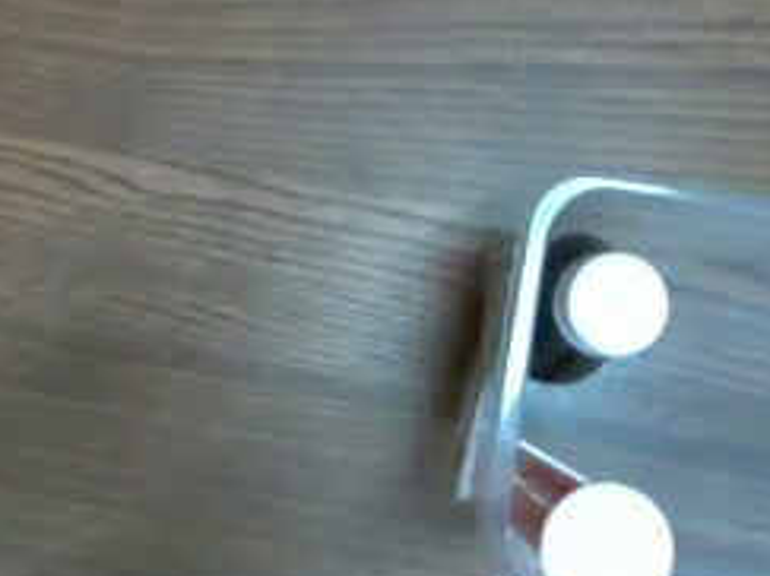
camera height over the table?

The camera is at 405mm.

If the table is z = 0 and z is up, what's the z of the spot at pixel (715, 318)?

It's 0mm up.

